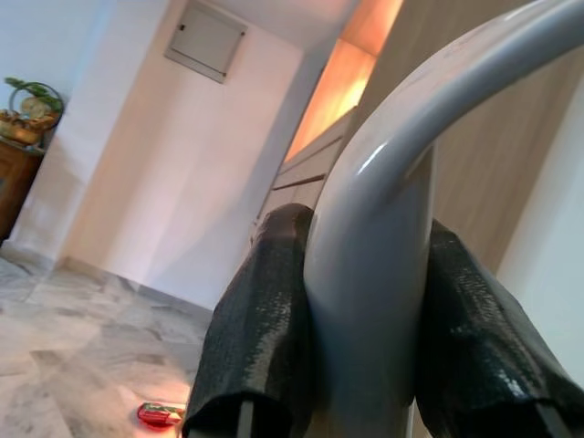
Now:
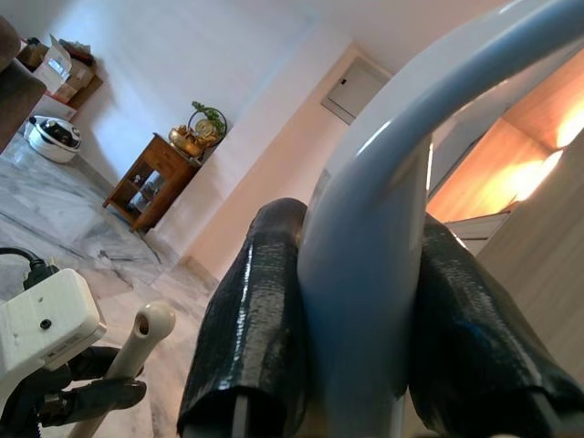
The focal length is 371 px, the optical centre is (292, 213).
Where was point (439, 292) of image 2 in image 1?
on the gripper
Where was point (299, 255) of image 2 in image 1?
on the gripper
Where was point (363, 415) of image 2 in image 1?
on the gripper
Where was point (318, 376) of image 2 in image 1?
on the gripper
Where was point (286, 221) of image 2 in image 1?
on the gripper
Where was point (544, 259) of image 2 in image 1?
hidden
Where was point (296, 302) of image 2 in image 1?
on the gripper
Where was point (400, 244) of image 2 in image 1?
on the gripper
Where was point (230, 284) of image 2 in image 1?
on the gripper
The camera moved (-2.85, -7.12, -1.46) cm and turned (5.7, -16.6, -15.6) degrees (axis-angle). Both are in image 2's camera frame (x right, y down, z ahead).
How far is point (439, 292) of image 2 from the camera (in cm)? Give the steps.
Match in image 1: it moves with the camera, so can't triangulate
Depth by eye ≈ 6.0 cm
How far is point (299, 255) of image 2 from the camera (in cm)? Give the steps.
Match in image 1: it moves with the camera, so can't triangulate
Depth by eye ≈ 6.5 cm
